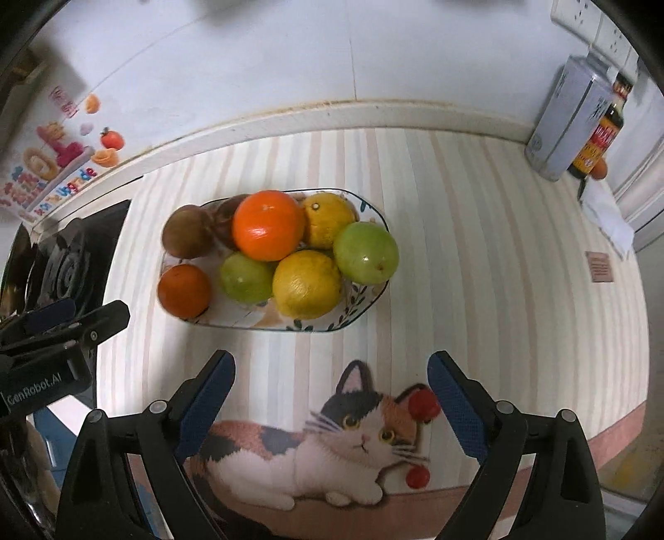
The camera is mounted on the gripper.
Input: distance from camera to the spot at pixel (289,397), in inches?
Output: 9.6 inches
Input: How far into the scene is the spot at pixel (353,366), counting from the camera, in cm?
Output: 24.7 centimeters
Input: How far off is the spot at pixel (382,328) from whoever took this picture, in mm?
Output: 254 millimeters
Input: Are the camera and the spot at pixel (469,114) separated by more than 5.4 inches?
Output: Yes
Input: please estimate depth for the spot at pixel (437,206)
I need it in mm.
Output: 287 millimeters
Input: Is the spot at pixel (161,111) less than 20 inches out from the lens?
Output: Yes
